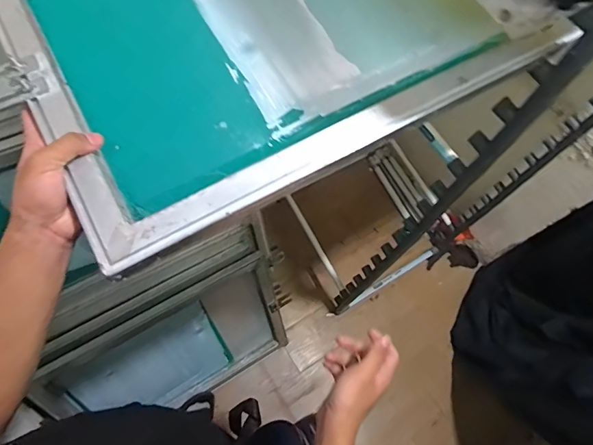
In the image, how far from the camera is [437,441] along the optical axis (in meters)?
1.40

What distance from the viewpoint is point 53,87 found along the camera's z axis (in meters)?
0.42

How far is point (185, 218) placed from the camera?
38.1 cm

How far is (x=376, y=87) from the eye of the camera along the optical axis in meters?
0.46

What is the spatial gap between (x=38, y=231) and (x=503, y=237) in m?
1.55

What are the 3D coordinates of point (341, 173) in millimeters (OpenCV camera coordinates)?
(197, -215, 1788)

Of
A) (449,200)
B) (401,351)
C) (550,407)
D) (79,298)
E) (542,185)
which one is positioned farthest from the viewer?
(401,351)

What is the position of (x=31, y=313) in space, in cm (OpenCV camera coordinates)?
(-25.9, 9.0, 40.0)

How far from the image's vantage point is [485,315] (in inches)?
62.91

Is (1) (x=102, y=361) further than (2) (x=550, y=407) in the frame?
No

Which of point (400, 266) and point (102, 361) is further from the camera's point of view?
point (400, 266)

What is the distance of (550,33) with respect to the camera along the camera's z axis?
47.0cm

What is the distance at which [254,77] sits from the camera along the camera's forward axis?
463 mm

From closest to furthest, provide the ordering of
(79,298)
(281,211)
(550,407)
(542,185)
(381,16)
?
(381,16)
(79,298)
(550,407)
(542,185)
(281,211)

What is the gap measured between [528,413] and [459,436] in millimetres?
295

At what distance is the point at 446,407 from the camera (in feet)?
4.72

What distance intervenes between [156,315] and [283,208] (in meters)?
0.75

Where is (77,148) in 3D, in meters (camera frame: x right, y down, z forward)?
(-0.207, -0.070, 0.386)

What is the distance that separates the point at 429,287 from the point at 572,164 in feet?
2.21

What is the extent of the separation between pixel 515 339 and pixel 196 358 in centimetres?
111.7

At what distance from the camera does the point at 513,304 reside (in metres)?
1.53

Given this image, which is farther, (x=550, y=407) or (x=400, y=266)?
(x=400, y=266)

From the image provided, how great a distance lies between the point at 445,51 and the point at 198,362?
3.811ft
